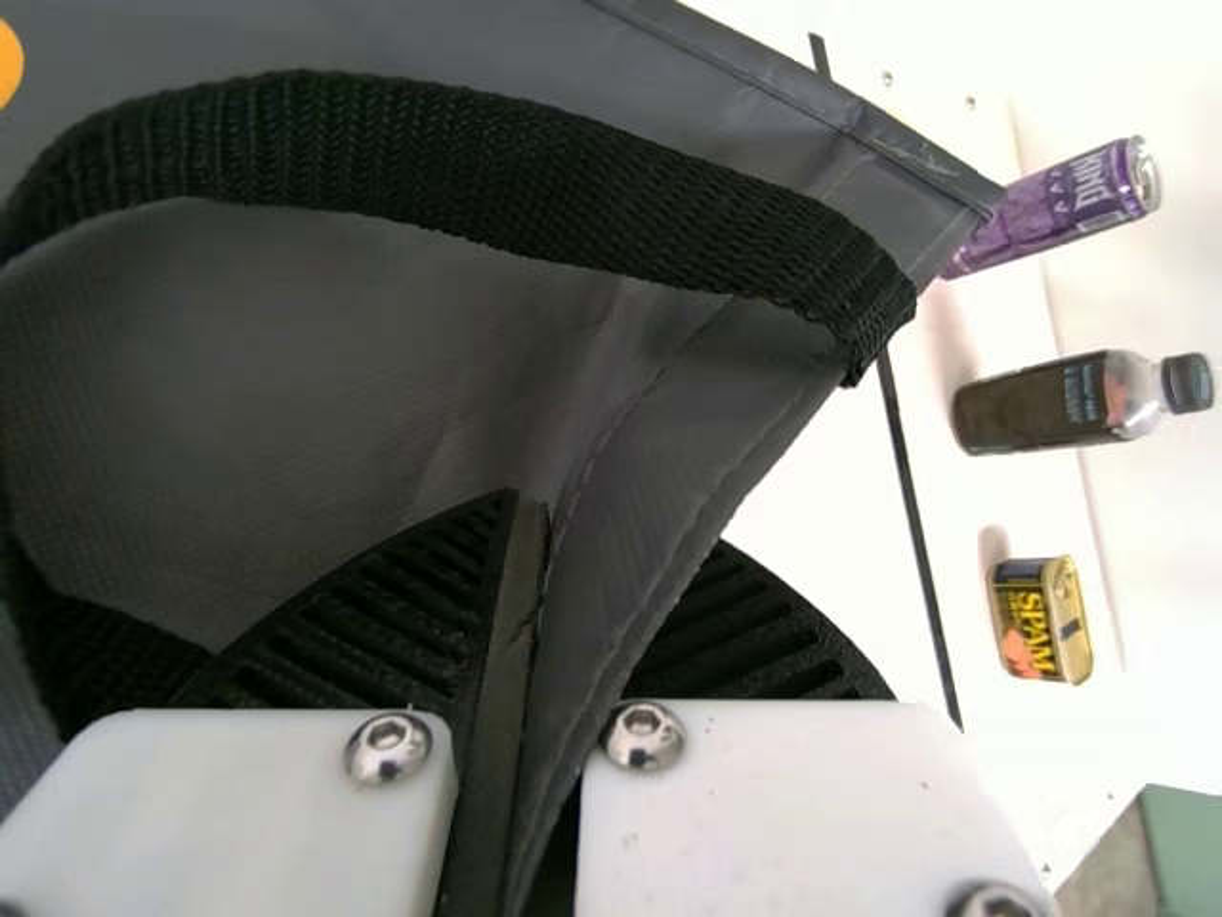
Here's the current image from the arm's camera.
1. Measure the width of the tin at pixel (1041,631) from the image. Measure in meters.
0.067 m
